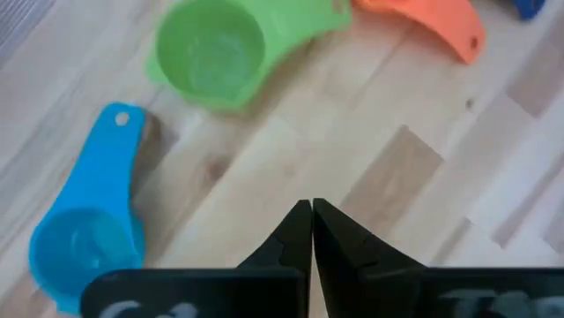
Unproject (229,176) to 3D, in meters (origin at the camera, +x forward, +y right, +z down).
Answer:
(0.220, -0.042, 0.011)

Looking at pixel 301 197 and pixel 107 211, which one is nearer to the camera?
pixel 107 211

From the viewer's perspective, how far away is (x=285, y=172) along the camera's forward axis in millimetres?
223

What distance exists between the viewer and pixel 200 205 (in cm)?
21.9

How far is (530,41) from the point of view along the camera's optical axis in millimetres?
231

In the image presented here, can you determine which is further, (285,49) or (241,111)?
(241,111)

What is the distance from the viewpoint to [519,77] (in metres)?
0.232

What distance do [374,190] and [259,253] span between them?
180mm

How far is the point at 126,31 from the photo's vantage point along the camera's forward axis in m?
0.211

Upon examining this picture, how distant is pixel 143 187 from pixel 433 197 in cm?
22.9

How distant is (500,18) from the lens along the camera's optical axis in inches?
9.02

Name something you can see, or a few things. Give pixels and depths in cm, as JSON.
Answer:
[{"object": "light blue cup", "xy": [86, 234], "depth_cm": 20.1}]

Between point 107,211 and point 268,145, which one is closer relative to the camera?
point 107,211

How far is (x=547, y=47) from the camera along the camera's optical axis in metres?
0.232

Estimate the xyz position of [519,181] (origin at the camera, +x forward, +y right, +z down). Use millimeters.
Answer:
(235, 195, 16)

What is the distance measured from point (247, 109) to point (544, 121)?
0.802 feet

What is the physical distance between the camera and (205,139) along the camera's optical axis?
21.8 centimetres

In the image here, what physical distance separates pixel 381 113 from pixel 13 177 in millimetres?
283
